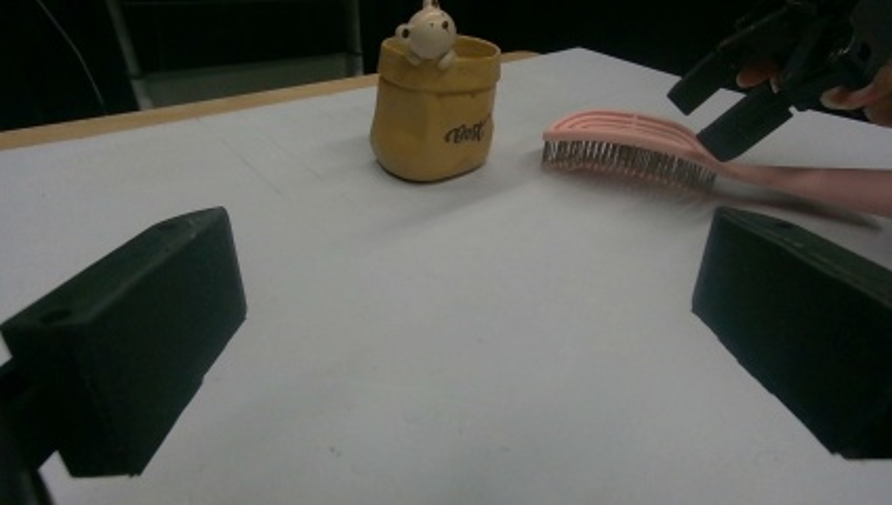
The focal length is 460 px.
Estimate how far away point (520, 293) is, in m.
0.219
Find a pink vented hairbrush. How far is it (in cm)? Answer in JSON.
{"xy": [627, 144], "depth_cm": 31.4}
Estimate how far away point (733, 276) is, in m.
0.076
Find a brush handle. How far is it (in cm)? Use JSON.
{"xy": [850, 188], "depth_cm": 27.7}
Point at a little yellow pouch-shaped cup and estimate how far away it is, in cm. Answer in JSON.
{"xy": [432, 123], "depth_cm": 27.6}
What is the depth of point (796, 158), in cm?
38.1
